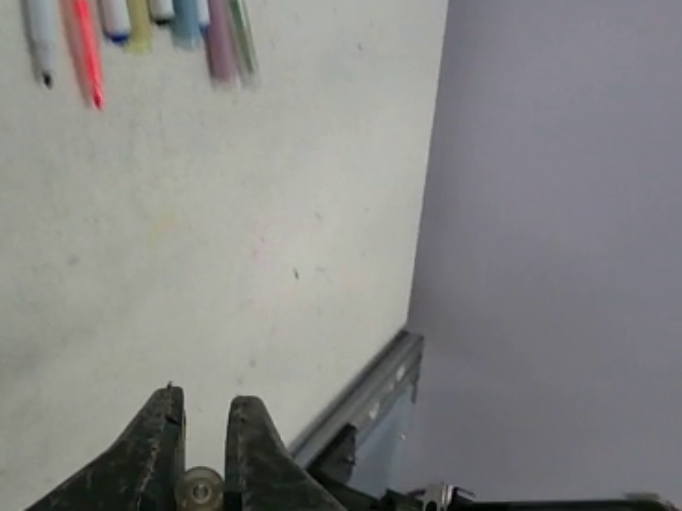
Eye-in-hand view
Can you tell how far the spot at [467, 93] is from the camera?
75 cm
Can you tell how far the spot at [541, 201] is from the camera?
76 cm
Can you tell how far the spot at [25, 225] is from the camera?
28 cm
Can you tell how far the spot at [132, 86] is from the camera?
32 cm
